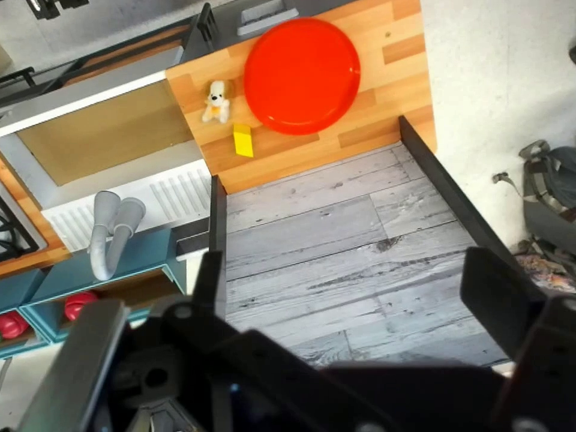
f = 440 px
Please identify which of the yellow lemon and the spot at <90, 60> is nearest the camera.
not in frame
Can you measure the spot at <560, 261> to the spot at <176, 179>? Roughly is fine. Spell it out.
fifty-one inches
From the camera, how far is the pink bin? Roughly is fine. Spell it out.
no pink bin visible
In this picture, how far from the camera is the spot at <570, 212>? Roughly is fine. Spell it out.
fifty-three inches
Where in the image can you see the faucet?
<102, 255>
